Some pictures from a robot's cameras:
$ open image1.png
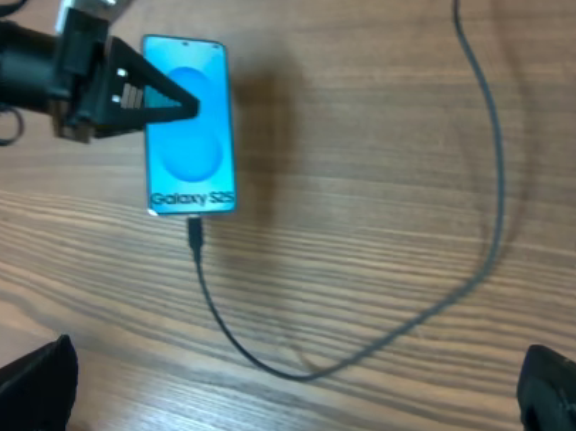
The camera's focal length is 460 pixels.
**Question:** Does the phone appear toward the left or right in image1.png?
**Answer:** left

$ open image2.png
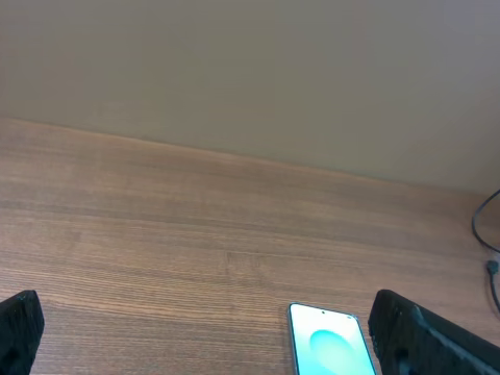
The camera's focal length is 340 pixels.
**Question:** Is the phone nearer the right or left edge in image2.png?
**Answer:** right

